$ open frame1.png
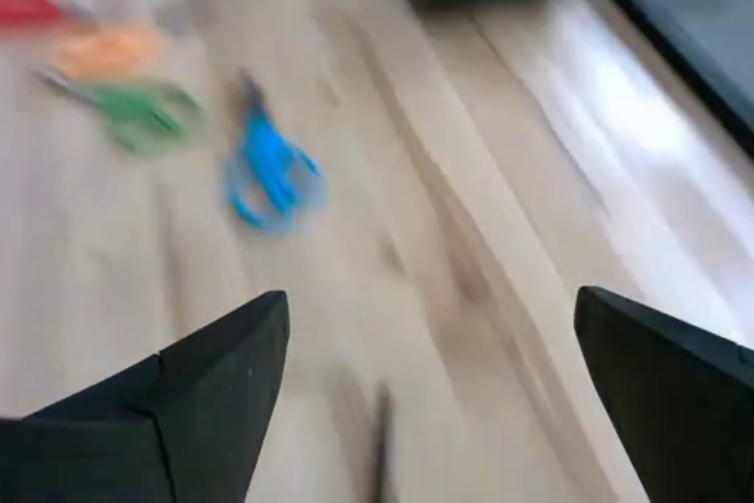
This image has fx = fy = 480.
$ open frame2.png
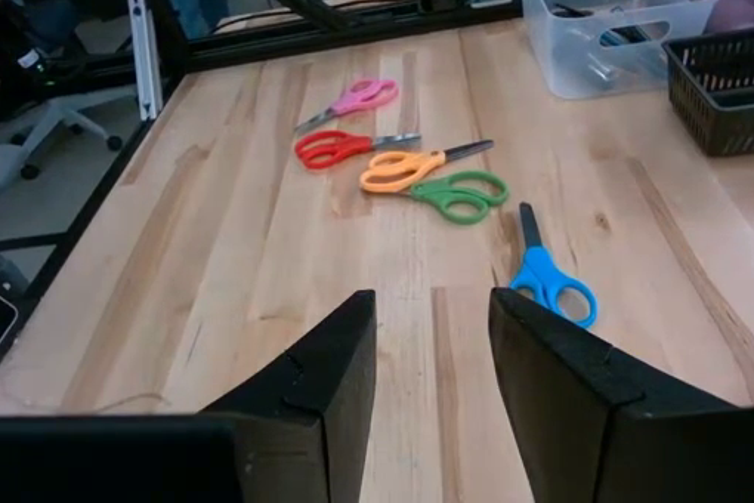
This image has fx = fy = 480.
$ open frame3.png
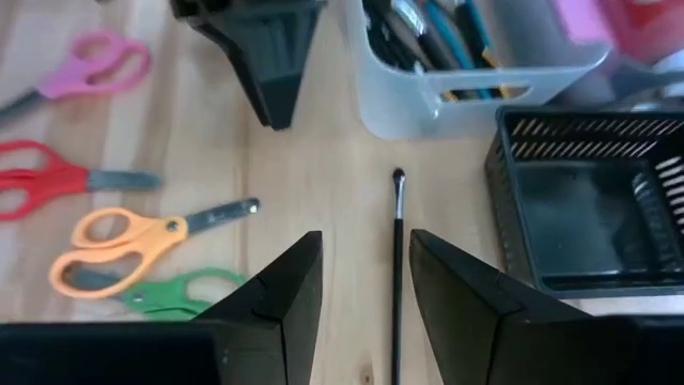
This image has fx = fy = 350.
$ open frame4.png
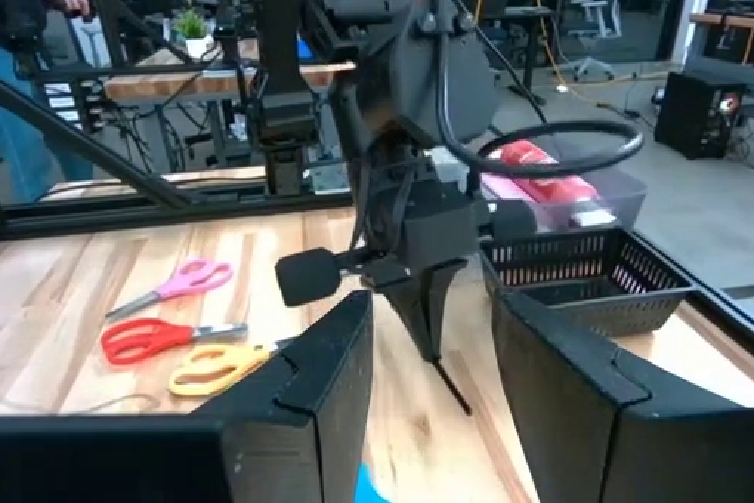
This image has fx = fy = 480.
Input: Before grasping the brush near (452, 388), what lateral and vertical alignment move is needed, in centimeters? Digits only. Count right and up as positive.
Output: [+3.0, -18.2]
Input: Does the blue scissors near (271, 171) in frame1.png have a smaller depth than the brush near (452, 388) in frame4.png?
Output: Yes
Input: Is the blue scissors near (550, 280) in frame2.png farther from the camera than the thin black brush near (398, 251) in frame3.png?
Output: Yes
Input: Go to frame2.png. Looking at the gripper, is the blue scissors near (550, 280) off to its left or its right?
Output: right
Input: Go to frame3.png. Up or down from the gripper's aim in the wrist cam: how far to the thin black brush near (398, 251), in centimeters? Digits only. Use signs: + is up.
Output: -6.1
